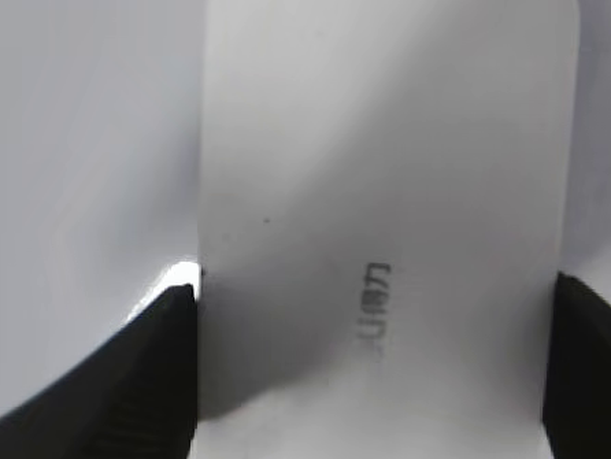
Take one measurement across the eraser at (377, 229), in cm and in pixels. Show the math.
Physical size ≈ 5.9 cm
Edge pixels: (199, 228), (560, 232)
Apparent size = √((560 - 199)² + (232 - 228)²) = 361 px
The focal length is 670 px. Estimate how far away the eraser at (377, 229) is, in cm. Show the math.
Distance = focal length · physical size / apparent size = 670 · 5.9 / 361 = 11.0 cm
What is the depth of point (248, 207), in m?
0.11
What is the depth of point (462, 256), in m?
0.11
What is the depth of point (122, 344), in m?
0.09
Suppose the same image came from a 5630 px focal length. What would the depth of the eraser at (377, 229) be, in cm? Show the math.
Distance = focal length · physical size / apparent size = 5630 · 5.9 / 361 = 92.0 cm
